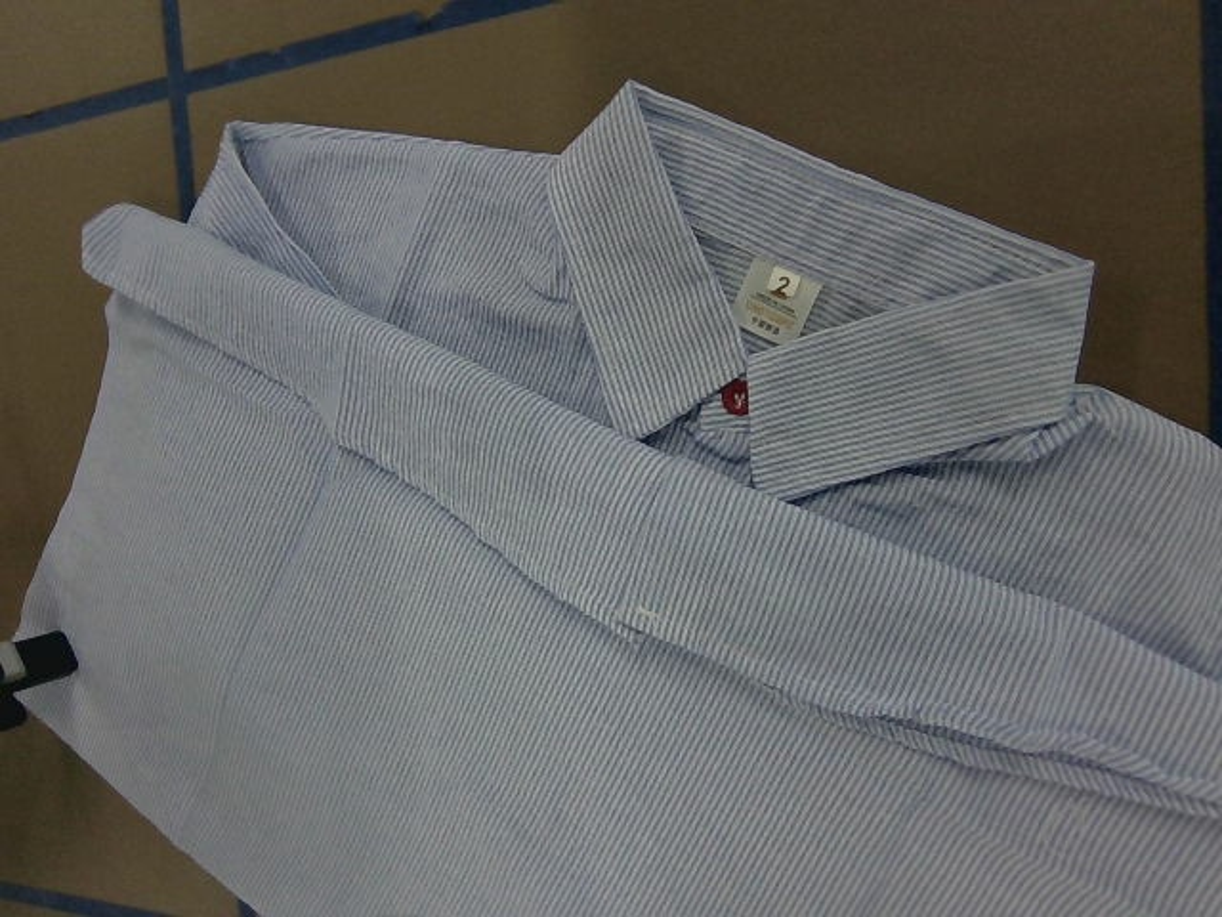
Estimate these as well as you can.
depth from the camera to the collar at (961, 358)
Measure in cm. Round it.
27 cm

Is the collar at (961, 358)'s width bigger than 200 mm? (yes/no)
no

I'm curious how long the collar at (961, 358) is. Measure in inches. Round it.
7 in

